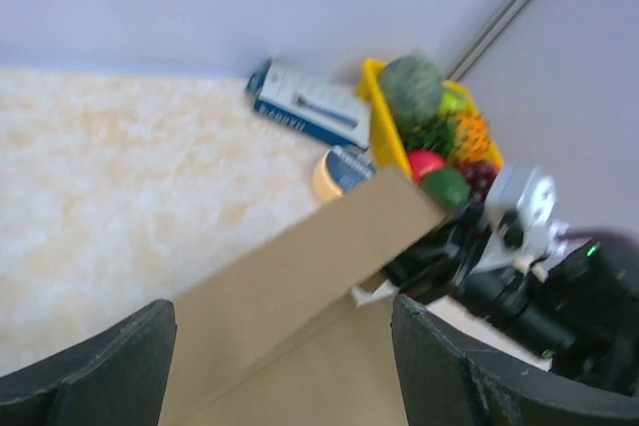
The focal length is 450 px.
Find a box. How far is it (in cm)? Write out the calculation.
Position in the image: (291, 97)
Opposite edges: (248, 80), (368, 128)
Size in pixels = sqrt((368 - 248)**2 + (128 - 80)**2) = 129 px
True size ~ 20.9 cm
Depth = focal length * true size / size in pixels = 450 * 20.9 / 129 = 72.9 cm
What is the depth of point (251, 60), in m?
0.718
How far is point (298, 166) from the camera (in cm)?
67.6
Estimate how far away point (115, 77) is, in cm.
62.3
